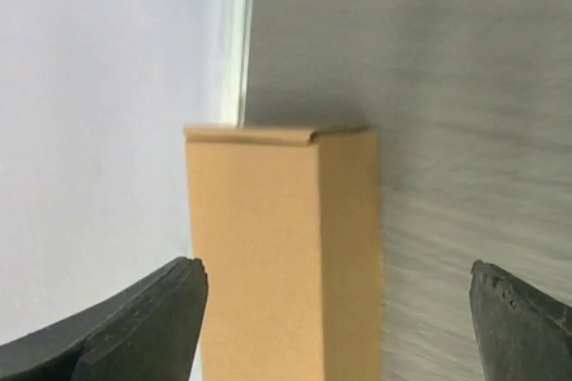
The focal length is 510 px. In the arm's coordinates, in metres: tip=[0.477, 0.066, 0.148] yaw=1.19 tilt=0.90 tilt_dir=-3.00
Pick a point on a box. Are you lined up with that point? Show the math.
Box: pixel (286, 198)
Spot straight below the gripper: (469, 216)
Offset right in the picture ≈ -0.079 m
Offset up in the picture ≈ 0.008 m
Picture right, in the arm's axes = (cos(yaw), sin(yaw)) = (cos(1.19), sin(1.19)) = (0.372, 0.928)
Picture up, in the arm's axes = (-sin(yaw), cos(yaw)) = (-0.928, 0.372)
Move = offset right * picture right + offset up * picture up = -0.079 * (0.372, 0.928) + 0.008 * (-0.928, 0.372) = (-0.037, -0.070) m
Target = tip + move = (0.477, 0.066) + (-0.037, -0.070) = (0.440, -0.004) m
Distance to move = sqrt((-0.037)^2 + (-0.070)^2) = 0.079 m
Lined up (within 0.02 m)? 0.079 >= 0.02, so no
